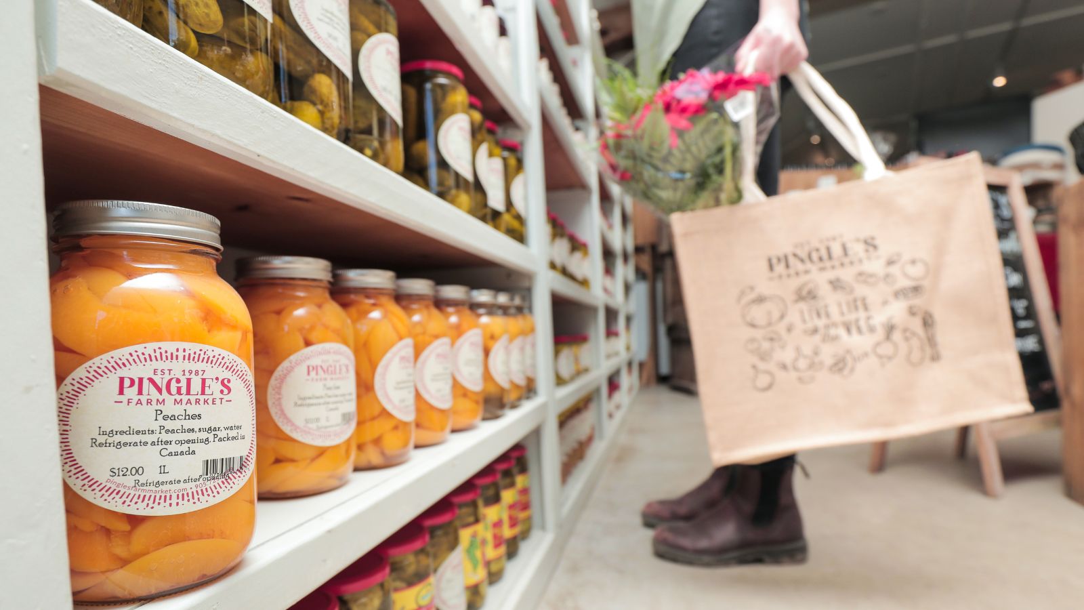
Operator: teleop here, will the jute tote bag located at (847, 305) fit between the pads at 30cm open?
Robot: No.
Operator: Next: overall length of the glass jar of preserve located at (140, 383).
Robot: 18.2cm.
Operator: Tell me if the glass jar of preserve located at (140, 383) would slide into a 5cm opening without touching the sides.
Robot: No.
